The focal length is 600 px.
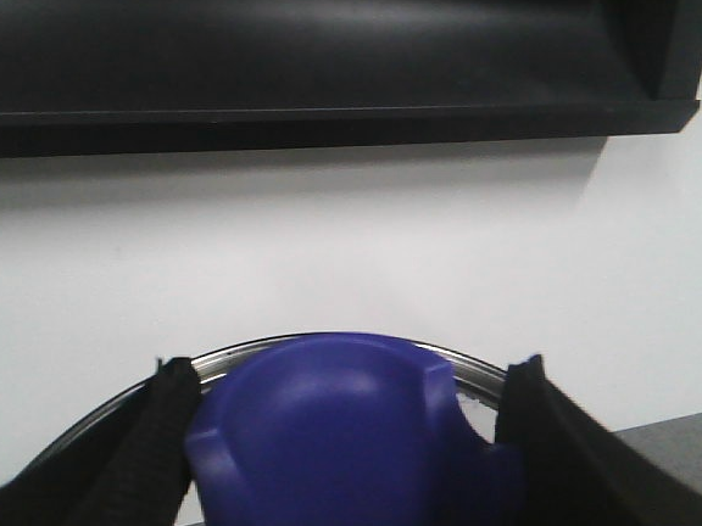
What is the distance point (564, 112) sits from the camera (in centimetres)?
36.7

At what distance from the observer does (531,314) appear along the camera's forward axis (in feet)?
1.659

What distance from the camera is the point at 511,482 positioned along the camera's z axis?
0.097 meters

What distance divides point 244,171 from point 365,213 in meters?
0.091

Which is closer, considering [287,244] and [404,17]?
[404,17]

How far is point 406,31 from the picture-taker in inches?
13.86

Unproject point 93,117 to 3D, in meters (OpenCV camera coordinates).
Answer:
(-0.123, -0.069, 0.286)

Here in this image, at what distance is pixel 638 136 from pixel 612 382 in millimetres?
227

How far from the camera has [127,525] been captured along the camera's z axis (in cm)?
7.8

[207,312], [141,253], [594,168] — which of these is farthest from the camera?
[594,168]

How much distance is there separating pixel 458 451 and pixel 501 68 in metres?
0.311

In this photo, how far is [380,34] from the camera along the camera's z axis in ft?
1.137

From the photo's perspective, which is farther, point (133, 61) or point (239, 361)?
point (133, 61)

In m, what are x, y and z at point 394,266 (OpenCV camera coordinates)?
(0.032, 0.002, 0.449)

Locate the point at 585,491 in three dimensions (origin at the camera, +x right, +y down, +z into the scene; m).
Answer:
(0.030, 0.030, 0.080)

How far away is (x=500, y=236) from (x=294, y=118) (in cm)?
22.0

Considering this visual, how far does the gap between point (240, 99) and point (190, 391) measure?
0.240 meters

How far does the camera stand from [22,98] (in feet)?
0.922

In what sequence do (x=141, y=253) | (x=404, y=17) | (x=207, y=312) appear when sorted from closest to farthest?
(x=404, y=17) → (x=141, y=253) → (x=207, y=312)

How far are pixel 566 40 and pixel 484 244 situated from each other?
0.516 feet

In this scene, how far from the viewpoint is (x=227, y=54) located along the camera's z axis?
1.035 feet

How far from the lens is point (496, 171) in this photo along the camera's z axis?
44.9 centimetres

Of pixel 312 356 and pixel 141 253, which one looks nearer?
pixel 312 356
